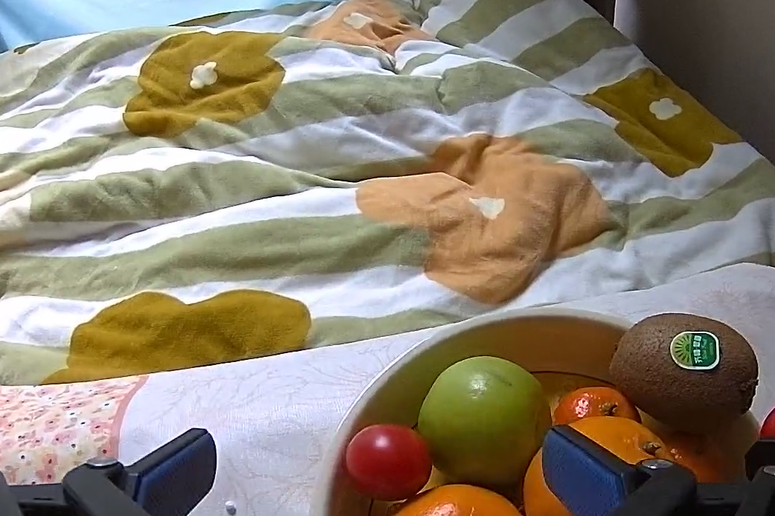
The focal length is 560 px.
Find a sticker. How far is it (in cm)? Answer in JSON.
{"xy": [695, 351], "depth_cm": 19.6}
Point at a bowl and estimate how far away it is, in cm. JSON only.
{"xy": [558, 344], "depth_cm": 25.3}
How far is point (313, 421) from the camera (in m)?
0.26
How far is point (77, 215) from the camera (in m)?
0.62
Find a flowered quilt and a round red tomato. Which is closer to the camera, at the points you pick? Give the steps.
Flowered quilt: at (257, 183), depth: about 64.8 cm
Round red tomato: at (389, 465), depth: about 19.6 cm
Compare the depths: 19.6 < 64.8
Closer to the camera: round red tomato
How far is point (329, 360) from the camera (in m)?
0.30
